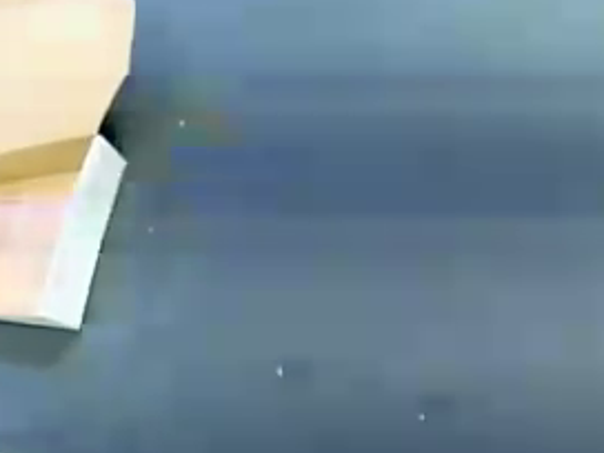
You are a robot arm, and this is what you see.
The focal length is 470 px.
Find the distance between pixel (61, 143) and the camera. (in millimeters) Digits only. 340
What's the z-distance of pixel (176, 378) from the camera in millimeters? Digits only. 279
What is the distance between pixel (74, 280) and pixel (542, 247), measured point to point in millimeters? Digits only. 318
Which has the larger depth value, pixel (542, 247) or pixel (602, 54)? pixel (602, 54)
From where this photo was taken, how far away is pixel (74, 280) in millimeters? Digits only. 309
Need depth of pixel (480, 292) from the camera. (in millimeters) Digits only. 258
